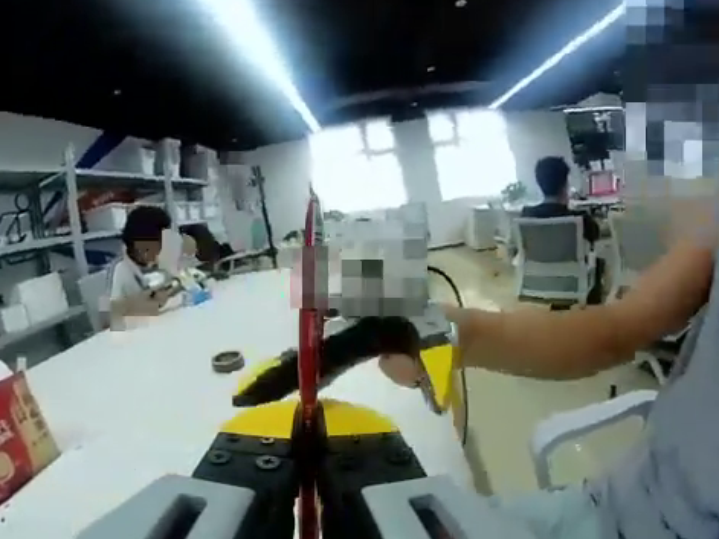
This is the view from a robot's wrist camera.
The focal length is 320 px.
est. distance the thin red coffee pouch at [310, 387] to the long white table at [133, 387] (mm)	726
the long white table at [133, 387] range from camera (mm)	578
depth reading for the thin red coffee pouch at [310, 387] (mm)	109
